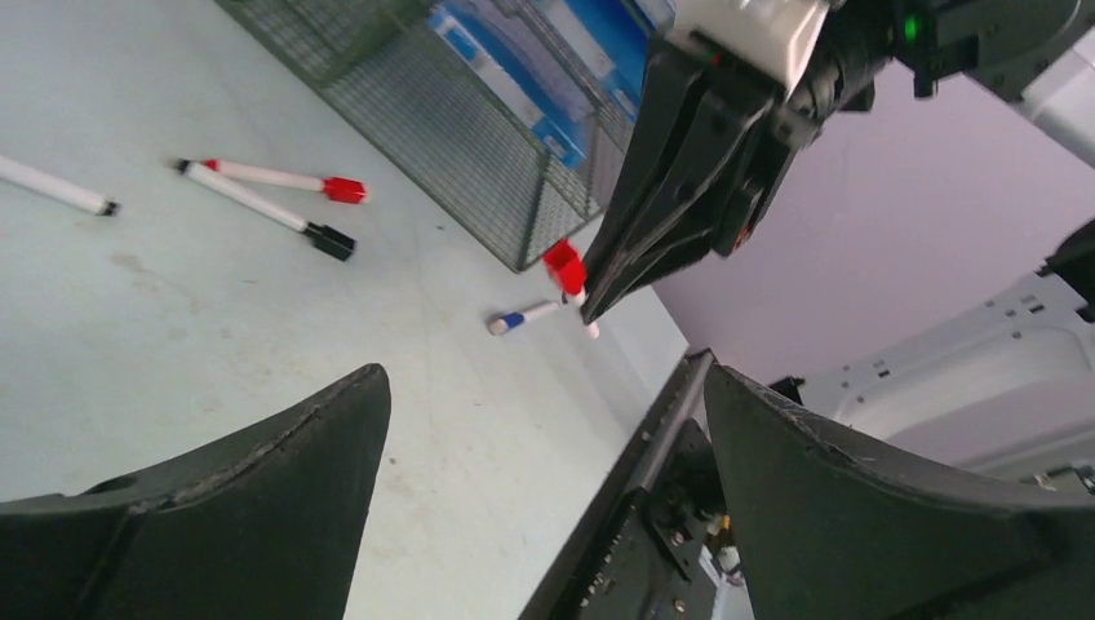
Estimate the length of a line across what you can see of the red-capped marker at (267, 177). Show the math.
Real span ≈ 10.3 cm
Edges: (208, 167), (368, 194)
Span in pixels = √((368 − 208)² + (194 − 167)²) = 162 px
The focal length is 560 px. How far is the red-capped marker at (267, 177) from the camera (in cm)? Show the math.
Depth = focal length × real span ÷ span in pixels = 560 × 10.3 ÷ 162 = 35.6 cm
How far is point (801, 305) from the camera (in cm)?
75.3
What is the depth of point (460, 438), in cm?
36.2
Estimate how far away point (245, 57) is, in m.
0.386
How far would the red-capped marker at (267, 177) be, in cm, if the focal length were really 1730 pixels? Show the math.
Depth = focal length × real span ÷ span in pixels = 1730 × 10.3 ÷ 162 = 110.0 cm
